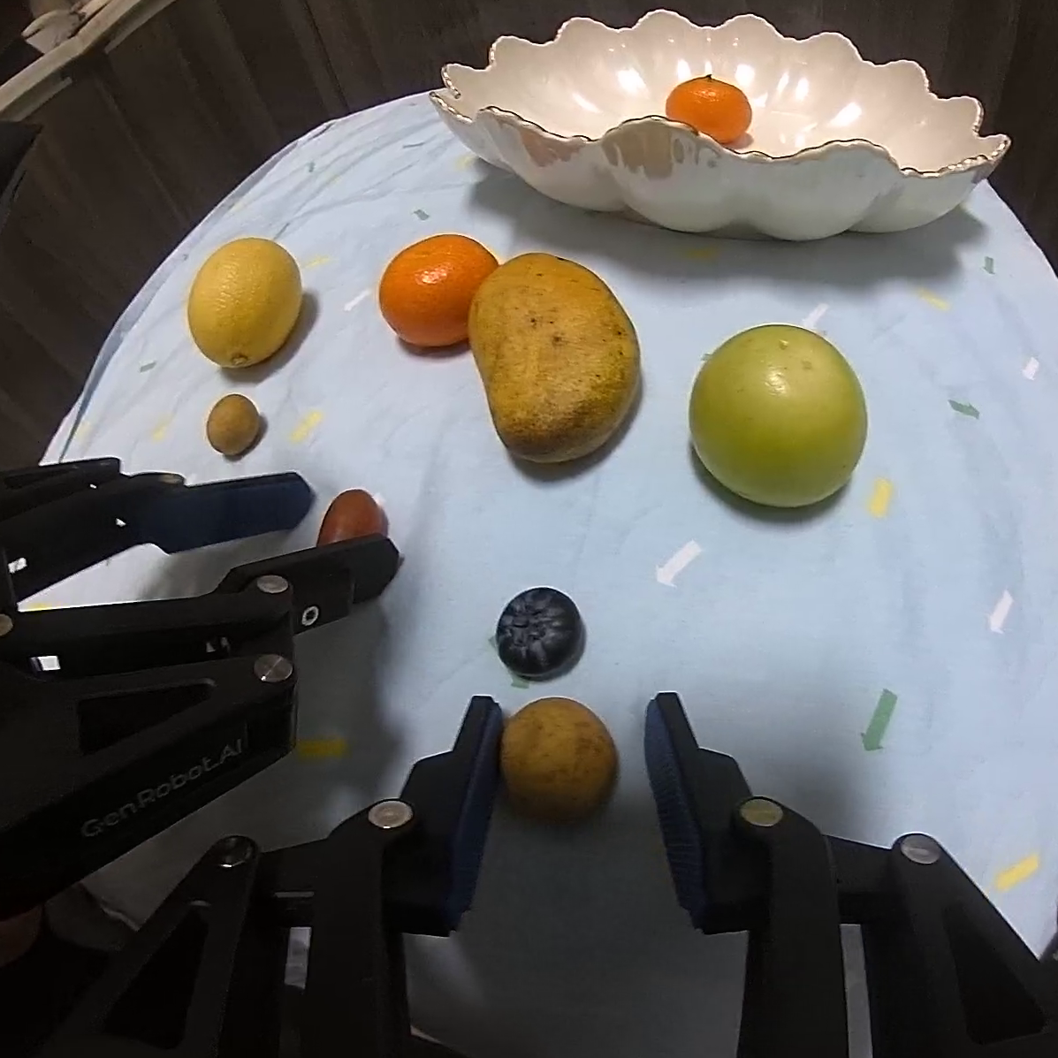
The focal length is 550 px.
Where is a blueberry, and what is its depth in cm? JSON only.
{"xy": [537, 631], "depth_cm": 12.5}
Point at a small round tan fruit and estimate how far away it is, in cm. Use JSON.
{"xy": [557, 751], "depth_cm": 10.6}
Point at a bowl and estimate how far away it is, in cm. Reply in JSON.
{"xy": [852, 144], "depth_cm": 10.9}
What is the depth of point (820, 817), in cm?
10.7
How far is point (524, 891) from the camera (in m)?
0.110
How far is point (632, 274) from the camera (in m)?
0.190
